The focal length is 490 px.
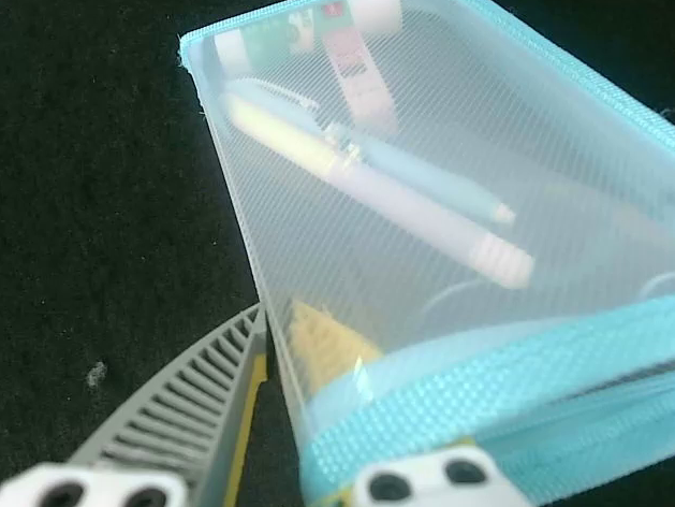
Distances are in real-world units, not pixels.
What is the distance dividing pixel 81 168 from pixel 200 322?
4.93 inches

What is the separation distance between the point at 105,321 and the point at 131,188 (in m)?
0.084

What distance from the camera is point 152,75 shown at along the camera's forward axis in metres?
0.311

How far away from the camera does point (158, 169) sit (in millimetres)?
305

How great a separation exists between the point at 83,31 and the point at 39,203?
11.6 centimetres

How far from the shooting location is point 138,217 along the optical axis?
30.2cm

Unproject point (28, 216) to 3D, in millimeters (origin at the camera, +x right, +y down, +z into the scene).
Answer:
(-195, -23, 304)

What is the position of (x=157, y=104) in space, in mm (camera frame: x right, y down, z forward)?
(-115, -95, 309)

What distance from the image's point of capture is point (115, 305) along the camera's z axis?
29.7cm

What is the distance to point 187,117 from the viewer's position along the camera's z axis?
307mm

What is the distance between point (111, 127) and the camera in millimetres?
309

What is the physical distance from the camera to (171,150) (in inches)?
12.04

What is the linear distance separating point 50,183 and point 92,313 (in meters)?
0.087

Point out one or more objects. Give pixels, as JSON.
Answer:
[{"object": "pouch", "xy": [445, 212]}, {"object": "pen", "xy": [402, 189]}]

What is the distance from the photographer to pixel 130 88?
311 mm
